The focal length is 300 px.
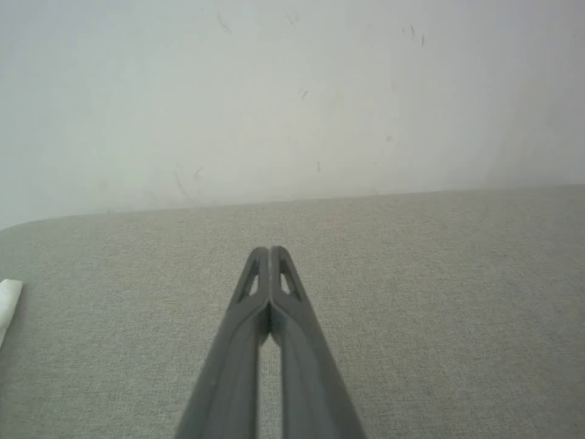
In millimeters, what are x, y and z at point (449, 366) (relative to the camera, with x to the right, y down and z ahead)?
(114, 107, 222)

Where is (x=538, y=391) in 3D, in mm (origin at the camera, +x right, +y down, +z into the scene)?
(168, 118, 206)

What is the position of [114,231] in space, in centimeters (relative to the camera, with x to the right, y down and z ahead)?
(-24.0, 1.6, 39.1)

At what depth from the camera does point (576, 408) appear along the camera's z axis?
0.197 meters

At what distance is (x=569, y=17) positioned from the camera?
45.1 centimetres

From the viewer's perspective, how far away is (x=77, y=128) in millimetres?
484

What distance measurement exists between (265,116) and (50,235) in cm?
36.7

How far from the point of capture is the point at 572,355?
0.226m

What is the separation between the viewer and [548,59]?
48.9cm

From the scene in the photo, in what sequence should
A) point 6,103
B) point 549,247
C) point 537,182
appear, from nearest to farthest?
point 549,247
point 6,103
point 537,182

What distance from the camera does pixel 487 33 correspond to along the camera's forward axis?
45.7cm

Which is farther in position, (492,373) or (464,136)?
(464,136)

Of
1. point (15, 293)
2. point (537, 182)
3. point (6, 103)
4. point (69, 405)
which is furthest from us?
point (537, 182)

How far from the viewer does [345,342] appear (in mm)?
237

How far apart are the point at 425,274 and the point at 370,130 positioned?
320mm

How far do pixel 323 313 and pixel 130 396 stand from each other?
0.516ft

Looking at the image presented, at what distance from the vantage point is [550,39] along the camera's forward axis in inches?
18.52

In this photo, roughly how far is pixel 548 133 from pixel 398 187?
29.8 cm

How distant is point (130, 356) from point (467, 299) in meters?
0.289

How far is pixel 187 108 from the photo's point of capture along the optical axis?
0.483 meters

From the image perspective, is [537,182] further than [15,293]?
Yes

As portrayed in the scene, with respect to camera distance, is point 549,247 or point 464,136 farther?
point 464,136

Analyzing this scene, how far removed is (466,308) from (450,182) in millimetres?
425
